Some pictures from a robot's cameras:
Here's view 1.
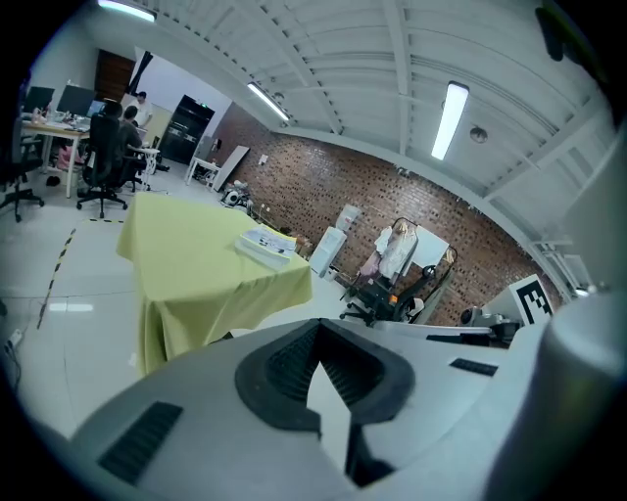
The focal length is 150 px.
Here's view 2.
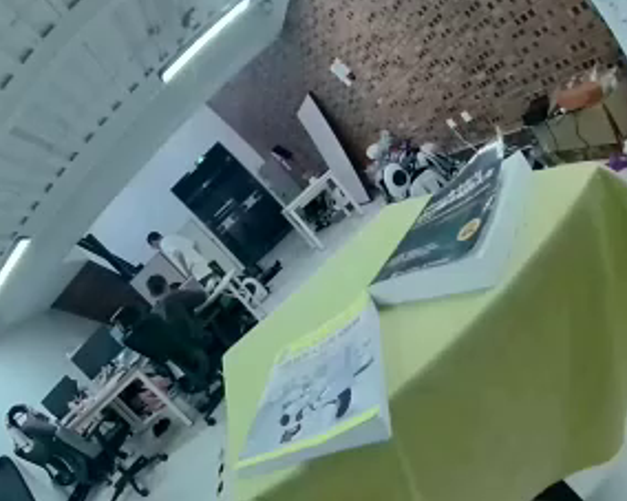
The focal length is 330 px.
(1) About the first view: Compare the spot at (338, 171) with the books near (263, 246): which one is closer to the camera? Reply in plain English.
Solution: For the spot at (338, 171) versus the books near (263, 246), closer to the camera is the books near (263, 246).
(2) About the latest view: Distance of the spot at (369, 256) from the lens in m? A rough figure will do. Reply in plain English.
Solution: The spot at (369, 256) is at a depth of 0.7 metres.
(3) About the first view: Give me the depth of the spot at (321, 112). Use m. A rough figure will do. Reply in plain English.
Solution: The z-distance from the camera to the spot at (321, 112) is 2.6 metres.
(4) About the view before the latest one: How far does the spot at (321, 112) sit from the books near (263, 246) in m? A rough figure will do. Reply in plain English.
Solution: The actual distance between the books near (263, 246) and the spot at (321, 112) is close to 3.7 metres.
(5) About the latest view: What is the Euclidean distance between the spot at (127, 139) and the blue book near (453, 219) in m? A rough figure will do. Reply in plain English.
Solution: A string stretched from the spot at (127, 139) to the blue book near (453, 219) would measure 4.2 metres.
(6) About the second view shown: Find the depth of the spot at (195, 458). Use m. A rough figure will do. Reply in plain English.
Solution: The spot at (195, 458) lies at roughly 2.0 metres from the camera.
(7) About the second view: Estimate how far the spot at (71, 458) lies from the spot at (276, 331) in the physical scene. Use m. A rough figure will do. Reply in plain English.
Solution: The segment joining the spot at (276, 331) and the spot at (71, 458) has a length of 2.3 metres.
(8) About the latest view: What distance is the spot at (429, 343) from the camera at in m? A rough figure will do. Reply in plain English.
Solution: The spot at (429, 343) appears at a camera distance of 0.4 metres.
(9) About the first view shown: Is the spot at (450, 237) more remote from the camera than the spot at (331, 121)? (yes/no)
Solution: No.
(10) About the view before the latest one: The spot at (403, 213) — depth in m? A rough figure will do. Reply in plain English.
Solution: Measured from the camera, the spot at (403, 213) is 2.3 metres away.
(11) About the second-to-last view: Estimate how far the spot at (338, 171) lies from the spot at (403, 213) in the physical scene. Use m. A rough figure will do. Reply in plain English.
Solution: The Euclidean distance from the spot at (403, 213) to the spot at (338, 171) measures 1.5 metres.
